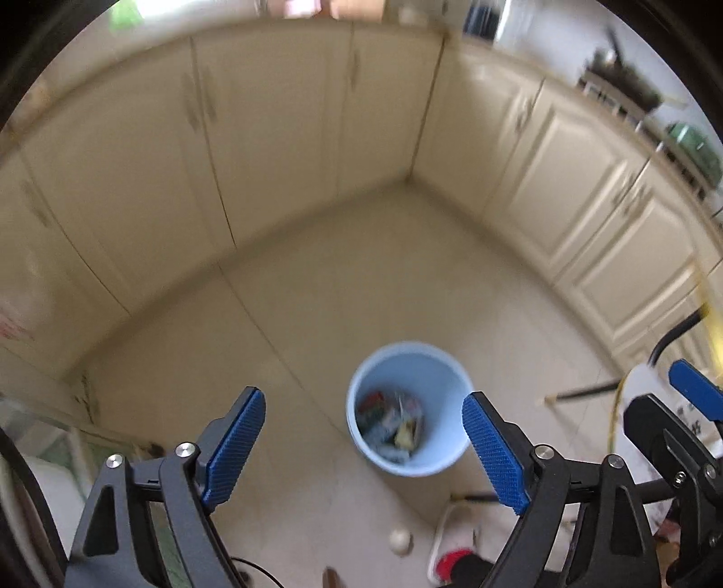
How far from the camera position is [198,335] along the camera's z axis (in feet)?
1.571

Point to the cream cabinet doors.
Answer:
(271, 136)

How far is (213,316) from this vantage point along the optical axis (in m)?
0.502

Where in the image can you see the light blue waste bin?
(409, 410)

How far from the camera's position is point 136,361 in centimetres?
43.3

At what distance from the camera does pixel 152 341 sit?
0.459 m

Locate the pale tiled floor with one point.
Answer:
[362,281]

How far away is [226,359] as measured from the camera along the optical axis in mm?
463
